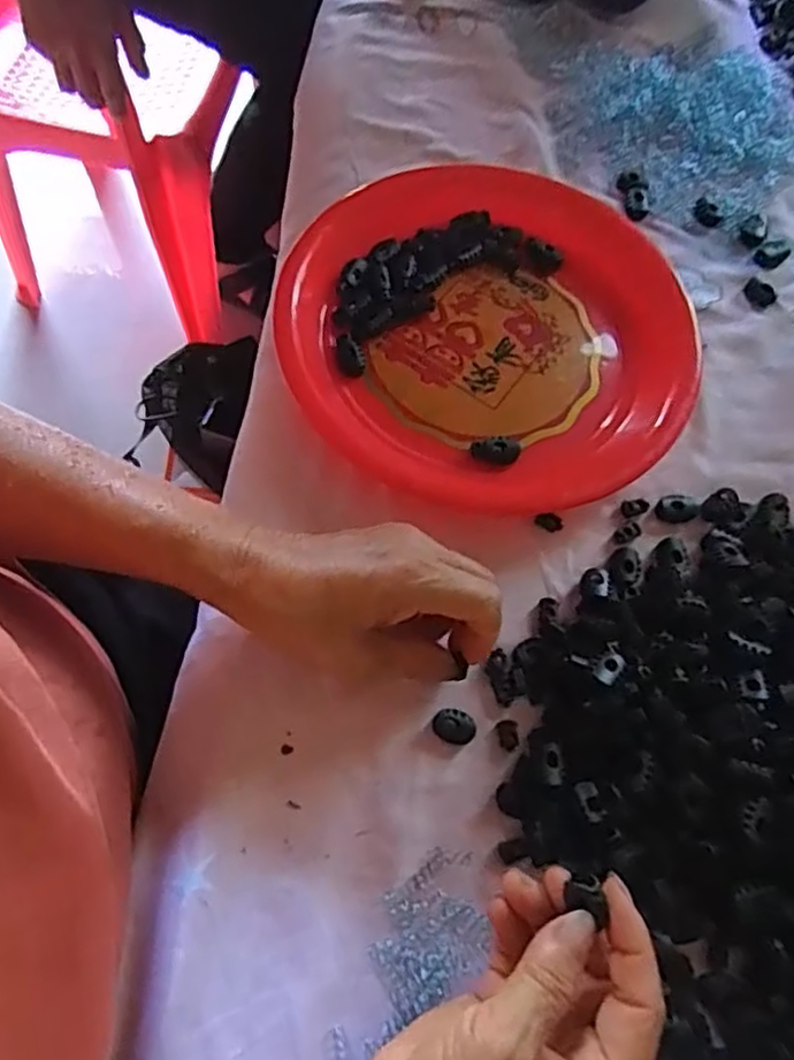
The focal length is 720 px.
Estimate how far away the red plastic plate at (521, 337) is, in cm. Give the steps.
Edge pixels: (273, 340), (701, 340)
Real size ~ 27.6 cm
Apparent size = 701 - 273 = 428 px
Distance = focal length * real size / apparent size = 720 * 27.6 / 428 = 46.4 cm
